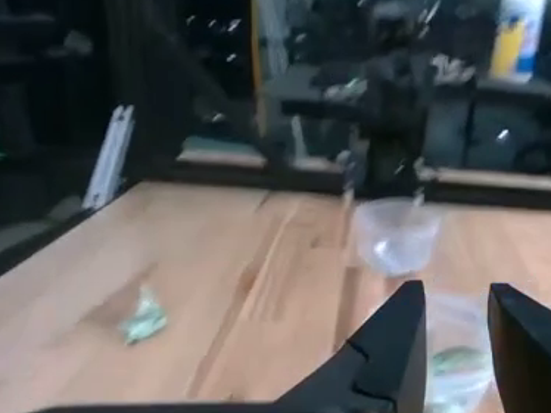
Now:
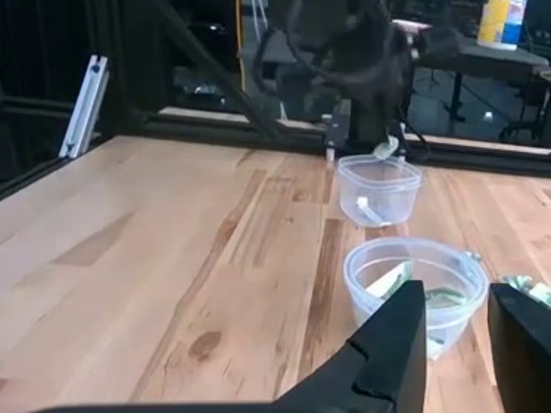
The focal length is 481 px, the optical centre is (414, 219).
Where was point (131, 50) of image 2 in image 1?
[154, 98]
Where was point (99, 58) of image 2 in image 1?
[125, 107]
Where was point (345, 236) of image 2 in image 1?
[364, 287]
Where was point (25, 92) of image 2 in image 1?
[54, 140]
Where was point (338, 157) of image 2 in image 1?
[356, 198]
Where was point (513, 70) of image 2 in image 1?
[526, 99]
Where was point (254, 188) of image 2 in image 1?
[273, 234]
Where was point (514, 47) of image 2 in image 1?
[527, 77]
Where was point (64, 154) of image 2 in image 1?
[88, 204]
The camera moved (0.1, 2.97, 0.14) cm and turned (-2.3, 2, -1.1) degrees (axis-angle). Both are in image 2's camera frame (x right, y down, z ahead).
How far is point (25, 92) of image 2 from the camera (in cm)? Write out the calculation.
In image 1: (54, 140)
Lens distortion: too large to triangulate
Depth by eye ~ 76.3 cm
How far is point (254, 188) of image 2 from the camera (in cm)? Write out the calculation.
In image 1: (273, 234)
Lens distortion: small
Without the rotation = (273, 234) rotated by (2.3, -2, 1.1) degrees = (255, 212)
Disparity in y = 212 - 188 = 24 px
Pixels from centre = 212 - 219 = -7 px
Depth = (focal length * move down - pixels from centre * move ahead) / disparity = (481 * 2.97 - (-7) * 0.14) / 24 = (1428.57 - (-0.98)) / 24 = 1429.55 / 24 = 59.6 cm
